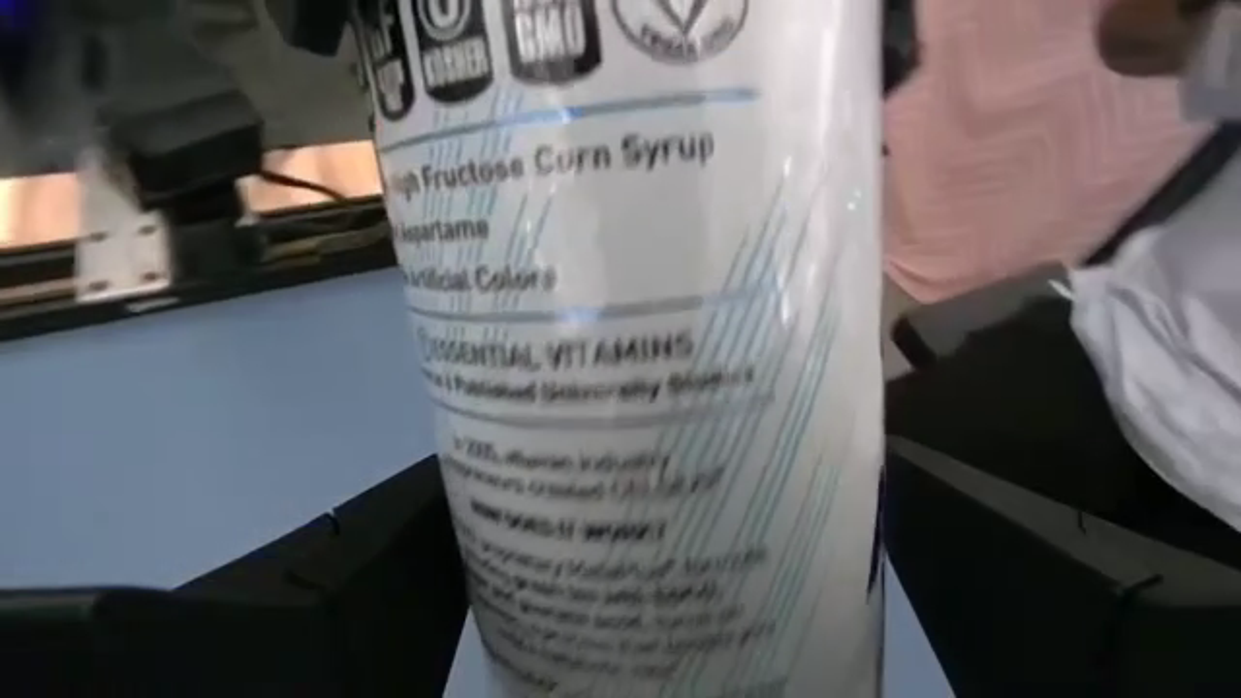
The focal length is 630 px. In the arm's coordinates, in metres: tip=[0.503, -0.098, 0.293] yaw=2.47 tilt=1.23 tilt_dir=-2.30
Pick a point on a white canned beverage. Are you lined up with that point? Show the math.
White canned beverage: at (627, 142)
Spot straight below the gripper: (684, 465)
Error right in the image ≈ -0.019 m
Error up in the image ≈ -0.014 m (measured in the arm's xy plane; from this camera angle, the point appears above the landing spot)
Image right, in the arm's axes = (cos(yaw), sin(yaw)) = (cos(2.47), sin(2.47)) = (-0.783, 0.622)
Image up, in the arm's axes = (-sin(yaw), cos(yaw)) = (-0.622, -0.783)
Move = error right * image right + error up * image up = -0.019 * (-0.783, 0.622) + (-0.014) * (-0.622, -0.783) = (0.024, -0.001) m
New position = tip + move = (0.503, -0.098) + (0.024, -0.001) = (0.527, -0.099) m
Length of the move = sqrt(0.024^2 + (-0.001)^2) = 0.024 m
Lined up (within 0.02 m)? 0.024 >= 0.02, so no
